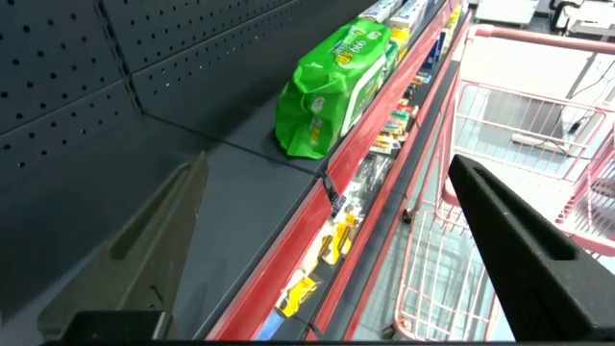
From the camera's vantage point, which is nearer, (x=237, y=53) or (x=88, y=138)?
(x=88, y=138)

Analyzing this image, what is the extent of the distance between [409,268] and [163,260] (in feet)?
4.280

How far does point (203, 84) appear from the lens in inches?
21.86

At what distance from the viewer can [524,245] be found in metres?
0.084

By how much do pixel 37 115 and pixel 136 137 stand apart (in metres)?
0.109

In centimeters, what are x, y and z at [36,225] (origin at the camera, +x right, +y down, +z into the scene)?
(-28.6, 5.3, 33.6)

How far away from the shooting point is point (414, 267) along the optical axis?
49.79 inches

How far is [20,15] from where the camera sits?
345 millimetres

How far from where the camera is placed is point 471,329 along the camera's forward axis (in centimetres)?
108.8

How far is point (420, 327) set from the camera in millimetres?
1080

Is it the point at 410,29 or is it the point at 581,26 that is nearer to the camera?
the point at 410,29

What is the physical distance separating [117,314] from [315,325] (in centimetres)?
66.9

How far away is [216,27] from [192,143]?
0.284 metres

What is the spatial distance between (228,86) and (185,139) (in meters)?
0.150

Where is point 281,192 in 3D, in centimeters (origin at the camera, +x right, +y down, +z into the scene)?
(-2.6, 1.8, 34.6)

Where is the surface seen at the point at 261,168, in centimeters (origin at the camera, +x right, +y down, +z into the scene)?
(-5.2, -0.9, 37.8)

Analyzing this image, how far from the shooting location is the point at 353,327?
1.043 m

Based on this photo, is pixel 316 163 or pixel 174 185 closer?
pixel 174 185

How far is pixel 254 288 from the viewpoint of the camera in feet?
0.892

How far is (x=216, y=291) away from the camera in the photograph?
10.43 inches

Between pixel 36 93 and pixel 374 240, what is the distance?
111.3cm

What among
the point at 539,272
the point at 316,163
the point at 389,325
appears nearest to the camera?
the point at 539,272

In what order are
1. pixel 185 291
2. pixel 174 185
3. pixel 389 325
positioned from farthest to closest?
pixel 389 325 > pixel 185 291 > pixel 174 185
